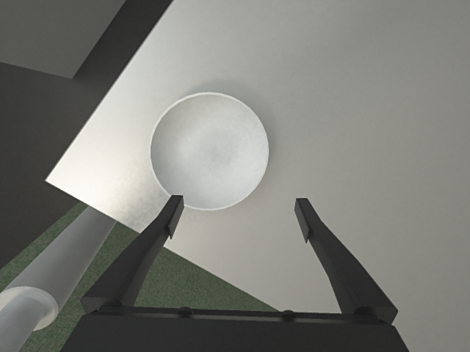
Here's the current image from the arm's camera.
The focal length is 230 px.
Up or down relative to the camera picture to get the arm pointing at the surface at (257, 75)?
That's a move up.
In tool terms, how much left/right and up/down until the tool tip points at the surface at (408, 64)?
Shift it 282 millimetres to the right and 79 millimetres up.
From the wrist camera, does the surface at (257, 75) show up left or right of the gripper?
Right, that's it.
